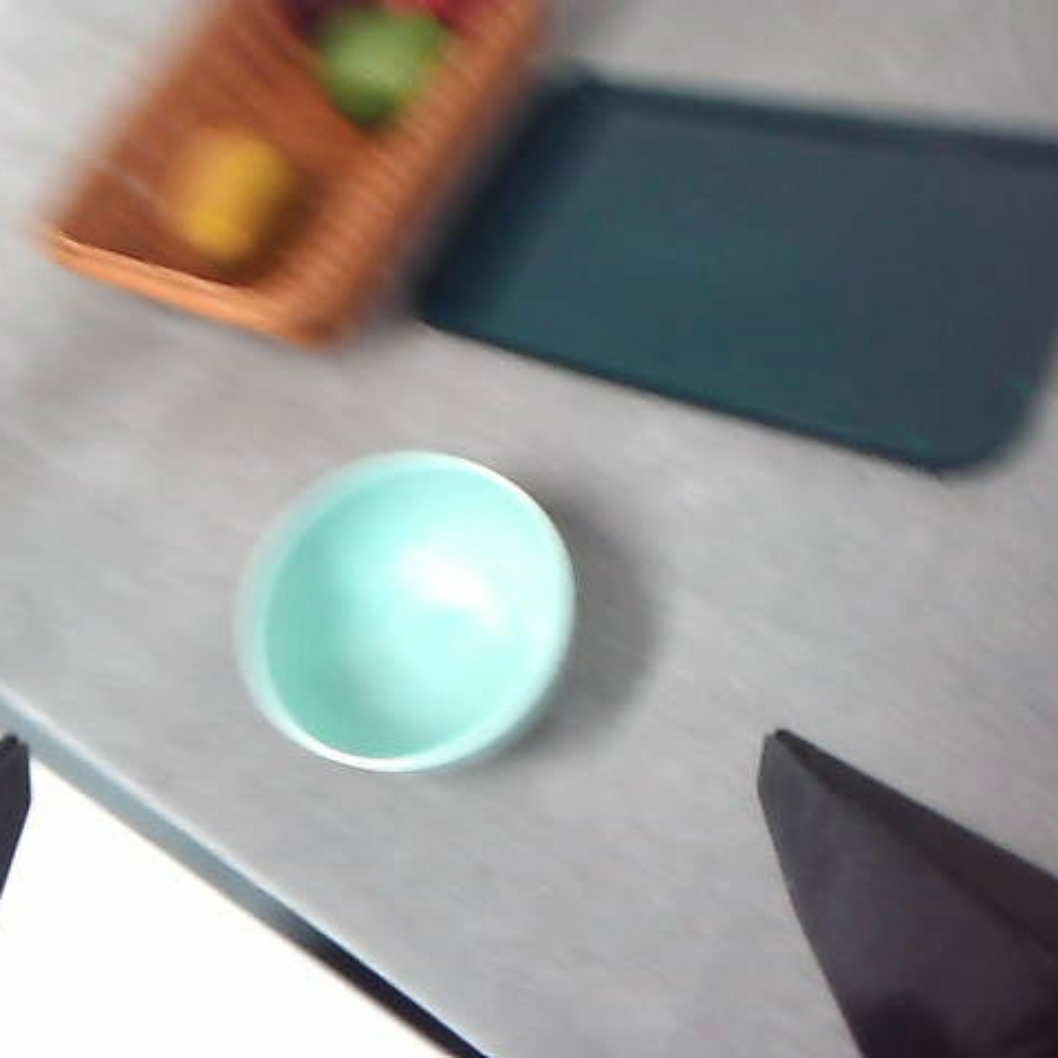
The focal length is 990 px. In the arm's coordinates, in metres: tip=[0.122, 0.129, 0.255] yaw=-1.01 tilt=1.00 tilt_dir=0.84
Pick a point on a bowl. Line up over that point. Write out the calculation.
Bowl: at (413, 618)
Going straight down, the gripper lands at: (686, 1009)
Error right in the picture ≈ -0.084 m
Error up in the picture ≈ 0.143 m
Picture right, in the arm's axes = (cos(yaw), sin(yaw)) = (cos(-1.01), sin(-1.01)) = (0.532, -0.847)
Picture up, in the arm's axes = (-sin(yaw), cos(yaw)) = (0.847, 0.532)
Move = error right * picture right + error up * picture up = -0.084 * (0.532, -0.847) + 0.143 * (0.847, 0.532) = (0.076, 0.147) m
Target = tip + move = (0.122, 0.129) + (0.076, 0.147) = (0.198, 0.276) m
Distance to move = sqrt(0.076^2 + 0.147^2) = 0.165 m
Lined up before the move (within 0.02 m)? 0.165 >= 0.02, so no
